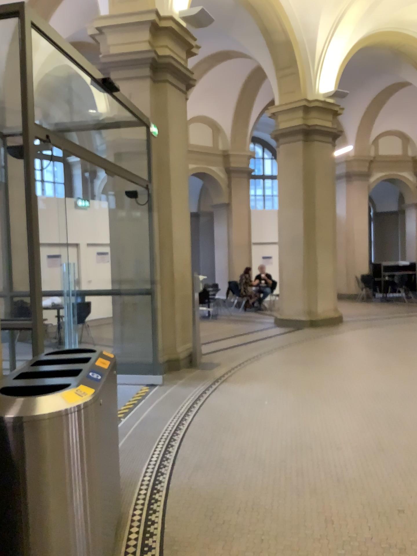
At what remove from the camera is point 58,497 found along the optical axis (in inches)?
73.0

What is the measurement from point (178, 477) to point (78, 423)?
5.29 feet

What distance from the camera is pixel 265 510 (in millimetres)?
2844

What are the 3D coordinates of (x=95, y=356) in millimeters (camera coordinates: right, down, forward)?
(-652, 458, 2691)

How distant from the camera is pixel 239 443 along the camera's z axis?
3863 millimetres

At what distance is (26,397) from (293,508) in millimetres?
1820

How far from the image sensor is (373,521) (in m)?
2.72

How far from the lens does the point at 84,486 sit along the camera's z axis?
77.6 inches

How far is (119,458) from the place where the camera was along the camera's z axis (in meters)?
3.61

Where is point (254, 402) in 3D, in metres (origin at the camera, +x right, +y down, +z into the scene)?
(0.47, 1.31, 4.89)

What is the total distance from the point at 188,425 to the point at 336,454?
1.35 meters

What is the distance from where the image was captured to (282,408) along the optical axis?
466 centimetres

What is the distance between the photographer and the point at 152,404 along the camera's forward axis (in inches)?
194

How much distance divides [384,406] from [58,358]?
3352 mm

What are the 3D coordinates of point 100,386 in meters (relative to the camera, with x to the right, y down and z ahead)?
(-0.57, 0.57, 2.44)

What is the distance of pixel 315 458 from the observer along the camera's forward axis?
11.6 feet
